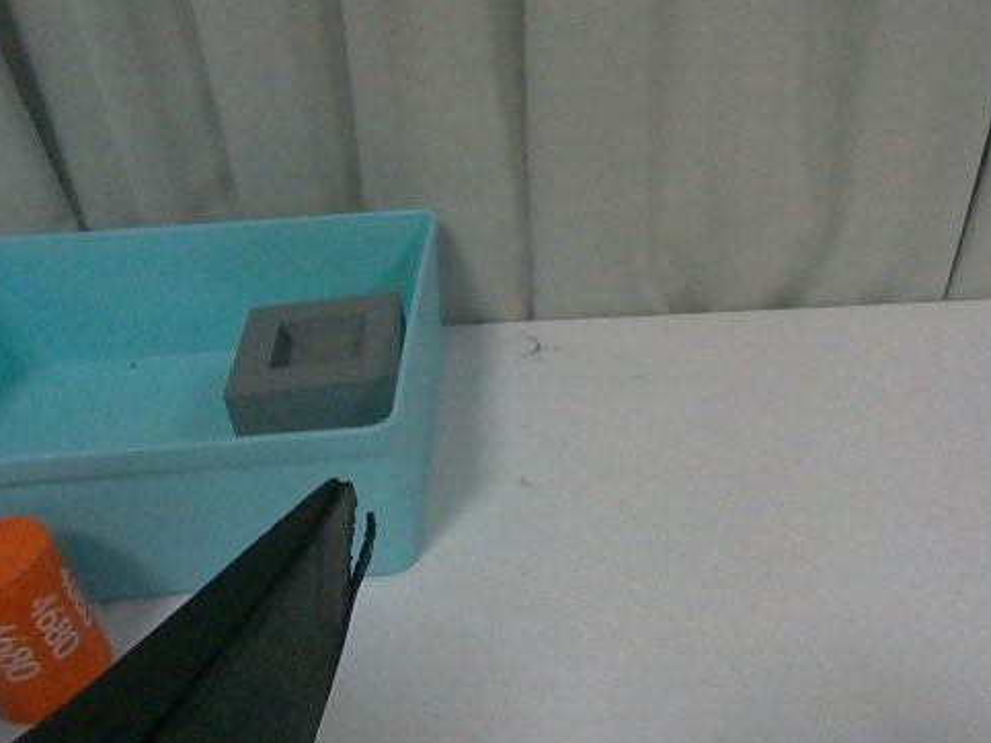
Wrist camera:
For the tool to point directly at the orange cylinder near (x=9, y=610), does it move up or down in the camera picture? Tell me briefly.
In the picture, down.
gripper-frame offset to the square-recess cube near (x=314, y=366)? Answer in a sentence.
Go 6 inches left, 7 inches down and 11 inches forward.
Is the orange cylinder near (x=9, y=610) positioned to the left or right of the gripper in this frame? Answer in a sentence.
The answer is left.
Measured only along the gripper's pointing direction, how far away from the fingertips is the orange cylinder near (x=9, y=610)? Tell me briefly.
Close to 6 inches.
